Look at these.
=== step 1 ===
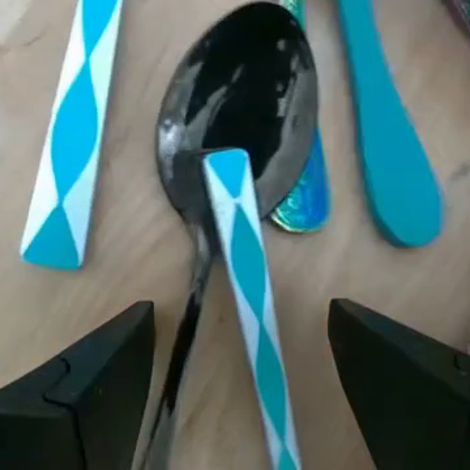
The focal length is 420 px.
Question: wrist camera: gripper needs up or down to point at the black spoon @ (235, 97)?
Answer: up

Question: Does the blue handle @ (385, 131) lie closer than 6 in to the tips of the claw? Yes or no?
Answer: yes

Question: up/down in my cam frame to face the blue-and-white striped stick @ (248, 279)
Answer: up

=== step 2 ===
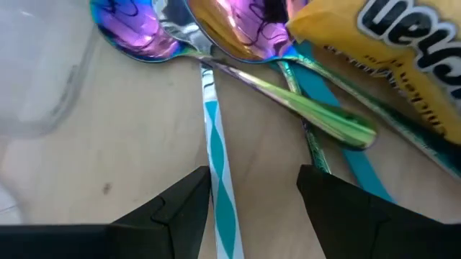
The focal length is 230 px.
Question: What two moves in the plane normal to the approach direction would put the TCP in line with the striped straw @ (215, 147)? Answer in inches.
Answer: 0.7 in left; 0.6 in up

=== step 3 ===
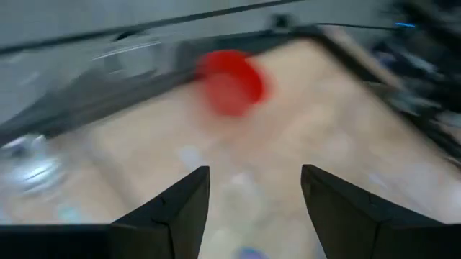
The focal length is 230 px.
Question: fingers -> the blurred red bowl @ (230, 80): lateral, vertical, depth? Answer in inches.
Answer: 0.6 in left; 0.0 in up; 12.4 in forward

